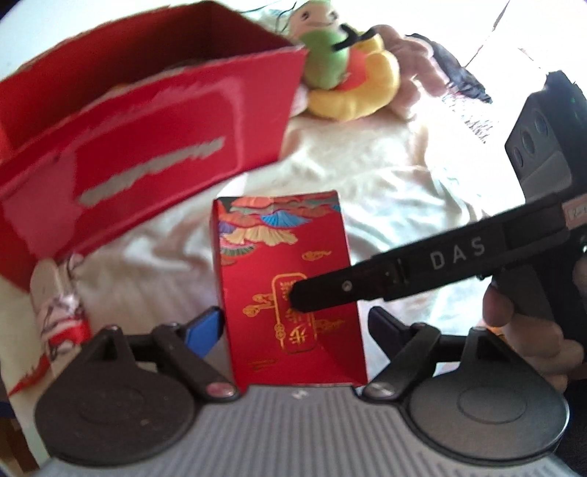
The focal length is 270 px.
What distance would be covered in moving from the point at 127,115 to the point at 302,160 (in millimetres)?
192

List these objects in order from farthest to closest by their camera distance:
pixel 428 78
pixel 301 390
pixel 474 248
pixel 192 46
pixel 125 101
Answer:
pixel 428 78 → pixel 192 46 → pixel 125 101 → pixel 474 248 → pixel 301 390

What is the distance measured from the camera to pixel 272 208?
6.36 inches

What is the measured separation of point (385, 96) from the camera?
291 mm

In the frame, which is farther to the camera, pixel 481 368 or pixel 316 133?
pixel 316 133

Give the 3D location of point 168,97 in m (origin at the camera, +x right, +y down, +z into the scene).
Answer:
(-0.081, -0.088, 0.133)

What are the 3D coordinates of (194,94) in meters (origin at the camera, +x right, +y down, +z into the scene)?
(-0.069, -0.094, 0.144)

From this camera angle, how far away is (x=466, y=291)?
0.259 metres

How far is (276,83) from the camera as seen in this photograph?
7.10 inches

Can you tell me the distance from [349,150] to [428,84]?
155 millimetres

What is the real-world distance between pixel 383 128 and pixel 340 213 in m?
0.251

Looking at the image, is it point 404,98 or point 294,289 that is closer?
point 294,289

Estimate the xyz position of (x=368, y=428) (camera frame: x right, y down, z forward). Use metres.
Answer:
(0.014, 0.040, 0.048)

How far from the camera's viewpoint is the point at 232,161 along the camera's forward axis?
0.749 ft

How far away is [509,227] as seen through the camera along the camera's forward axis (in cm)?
7.4

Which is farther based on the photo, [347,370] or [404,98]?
[404,98]

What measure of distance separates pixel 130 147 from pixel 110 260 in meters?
0.101

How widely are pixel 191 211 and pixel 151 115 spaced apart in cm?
10.3

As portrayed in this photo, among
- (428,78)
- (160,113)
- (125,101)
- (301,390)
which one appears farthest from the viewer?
(428,78)

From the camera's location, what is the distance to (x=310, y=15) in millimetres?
234

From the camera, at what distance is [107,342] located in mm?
75

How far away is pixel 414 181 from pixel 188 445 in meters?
0.336

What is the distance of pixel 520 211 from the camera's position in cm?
7.1
